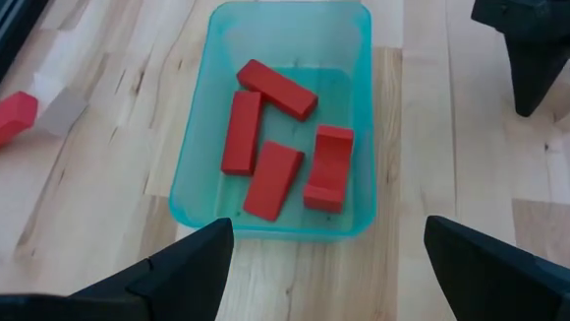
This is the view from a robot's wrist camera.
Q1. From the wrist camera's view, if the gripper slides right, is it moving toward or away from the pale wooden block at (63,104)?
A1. Away from.

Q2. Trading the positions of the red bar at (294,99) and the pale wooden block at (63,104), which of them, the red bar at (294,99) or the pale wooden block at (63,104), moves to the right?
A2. The pale wooden block.

